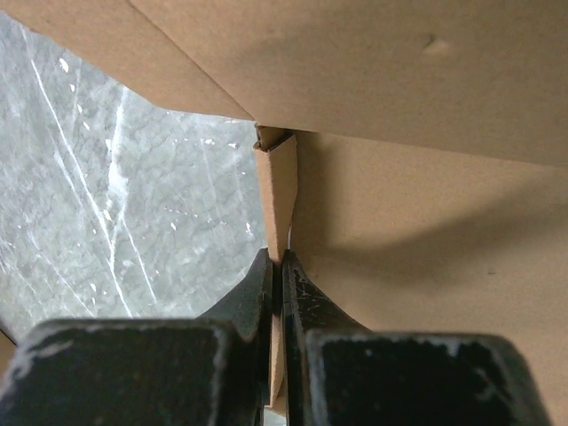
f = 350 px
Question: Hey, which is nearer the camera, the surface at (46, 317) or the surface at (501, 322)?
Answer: surface at (501, 322)

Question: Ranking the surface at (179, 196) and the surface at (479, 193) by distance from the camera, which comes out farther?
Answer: surface at (179, 196)

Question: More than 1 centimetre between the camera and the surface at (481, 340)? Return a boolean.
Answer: True

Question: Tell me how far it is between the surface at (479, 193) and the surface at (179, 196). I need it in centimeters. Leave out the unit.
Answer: 13

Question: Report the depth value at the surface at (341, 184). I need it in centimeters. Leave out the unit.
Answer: 13

